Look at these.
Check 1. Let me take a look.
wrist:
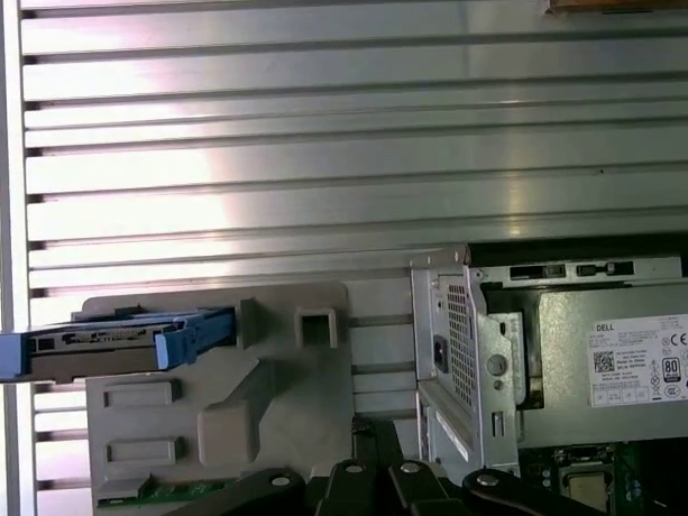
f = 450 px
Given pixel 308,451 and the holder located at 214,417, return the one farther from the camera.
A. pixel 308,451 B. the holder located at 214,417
A. pixel 308,451
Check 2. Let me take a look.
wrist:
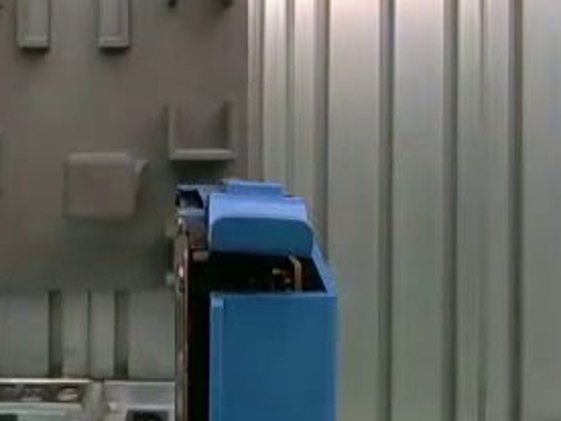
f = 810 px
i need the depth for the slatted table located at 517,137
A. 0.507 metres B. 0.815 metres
A. 0.507 metres
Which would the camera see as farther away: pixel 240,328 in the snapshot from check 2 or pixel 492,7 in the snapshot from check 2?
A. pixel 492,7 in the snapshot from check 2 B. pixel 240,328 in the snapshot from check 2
A. pixel 492,7 in the snapshot from check 2
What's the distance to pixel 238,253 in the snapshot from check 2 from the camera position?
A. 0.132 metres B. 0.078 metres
A. 0.132 metres
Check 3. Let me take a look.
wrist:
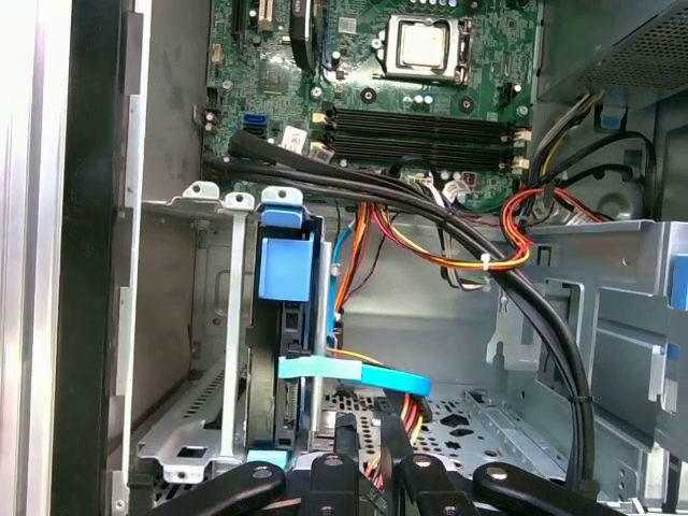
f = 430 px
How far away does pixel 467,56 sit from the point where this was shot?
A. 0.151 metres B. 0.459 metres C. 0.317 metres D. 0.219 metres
C. 0.317 metres
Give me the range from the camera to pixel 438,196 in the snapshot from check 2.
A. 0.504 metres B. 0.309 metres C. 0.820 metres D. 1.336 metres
A. 0.504 metres
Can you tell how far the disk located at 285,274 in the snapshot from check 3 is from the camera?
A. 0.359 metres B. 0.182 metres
B. 0.182 metres
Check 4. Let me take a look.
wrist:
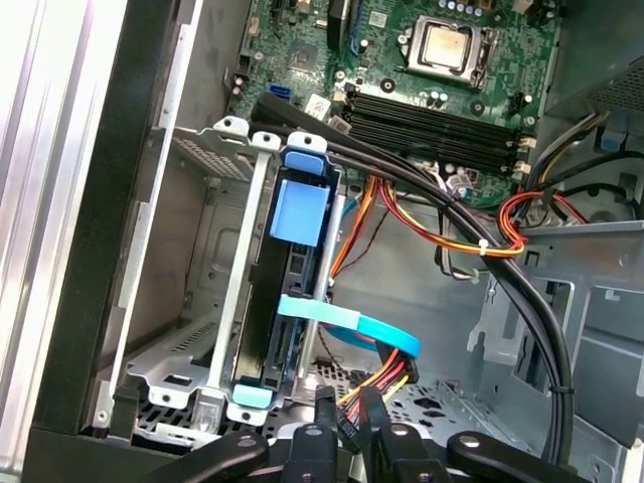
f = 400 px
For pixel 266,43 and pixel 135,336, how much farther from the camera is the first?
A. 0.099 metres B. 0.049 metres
A. 0.099 metres
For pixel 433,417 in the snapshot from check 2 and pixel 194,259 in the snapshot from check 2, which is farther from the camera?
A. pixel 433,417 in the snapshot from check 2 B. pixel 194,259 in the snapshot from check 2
A. pixel 433,417 in the snapshot from check 2
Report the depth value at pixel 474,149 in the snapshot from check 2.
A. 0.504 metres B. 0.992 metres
A. 0.504 metres
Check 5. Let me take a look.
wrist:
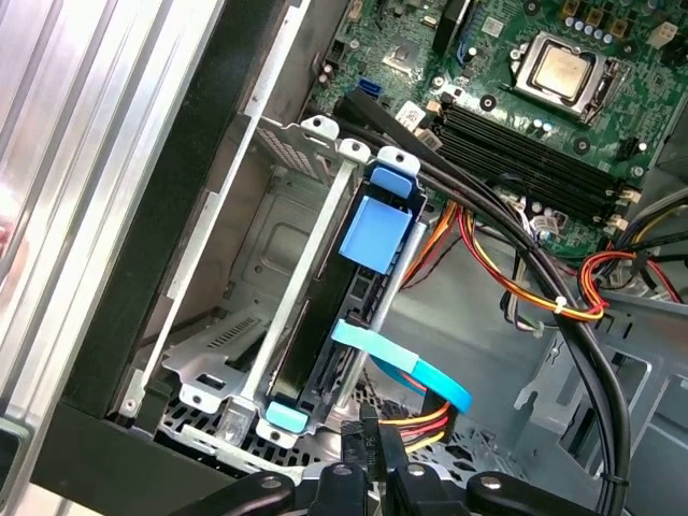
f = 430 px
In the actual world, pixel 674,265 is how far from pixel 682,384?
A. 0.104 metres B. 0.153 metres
A. 0.104 metres
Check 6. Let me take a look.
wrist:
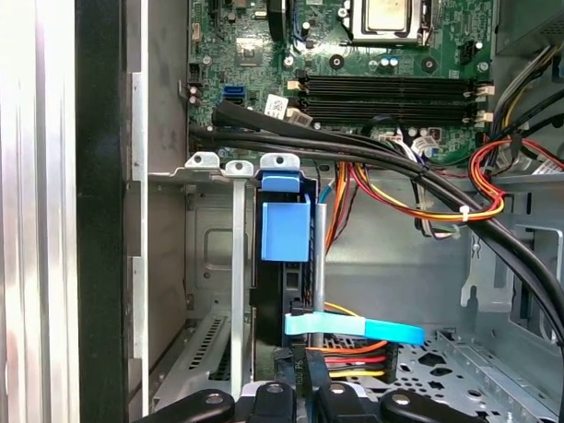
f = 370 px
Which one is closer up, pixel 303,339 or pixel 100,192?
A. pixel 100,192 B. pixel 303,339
A. pixel 100,192
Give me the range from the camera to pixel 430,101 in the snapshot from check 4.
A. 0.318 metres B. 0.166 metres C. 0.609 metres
A. 0.318 metres
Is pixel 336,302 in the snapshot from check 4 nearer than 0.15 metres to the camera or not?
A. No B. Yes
A. No
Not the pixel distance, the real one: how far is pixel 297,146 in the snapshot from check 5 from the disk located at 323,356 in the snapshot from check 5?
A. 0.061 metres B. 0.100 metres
B. 0.100 metres
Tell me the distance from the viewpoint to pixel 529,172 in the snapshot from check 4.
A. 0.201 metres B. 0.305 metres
B. 0.305 metres
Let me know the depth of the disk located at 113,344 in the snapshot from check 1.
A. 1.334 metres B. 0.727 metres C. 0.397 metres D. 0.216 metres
D. 0.216 metres
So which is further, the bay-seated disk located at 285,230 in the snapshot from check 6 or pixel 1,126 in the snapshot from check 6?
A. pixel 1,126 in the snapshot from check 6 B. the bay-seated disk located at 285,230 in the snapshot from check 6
A. pixel 1,126 in the snapshot from check 6
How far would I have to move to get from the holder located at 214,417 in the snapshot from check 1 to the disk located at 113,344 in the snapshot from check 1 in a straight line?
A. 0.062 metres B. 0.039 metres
A. 0.062 metres
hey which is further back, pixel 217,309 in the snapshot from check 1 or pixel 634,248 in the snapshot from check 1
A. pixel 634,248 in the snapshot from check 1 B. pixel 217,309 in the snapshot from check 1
B. pixel 217,309 in the snapshot from check 1
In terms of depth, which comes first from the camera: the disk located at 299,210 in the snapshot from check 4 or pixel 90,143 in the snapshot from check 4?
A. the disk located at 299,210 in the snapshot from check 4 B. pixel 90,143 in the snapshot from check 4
A. the disk located at 299,210 in the snapshot from check 4
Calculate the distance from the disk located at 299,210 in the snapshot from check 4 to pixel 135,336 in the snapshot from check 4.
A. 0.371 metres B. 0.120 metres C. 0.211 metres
B. 0.120 metres
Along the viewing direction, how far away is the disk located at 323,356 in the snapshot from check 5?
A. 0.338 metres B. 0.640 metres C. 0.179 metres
C. 0.179 metres
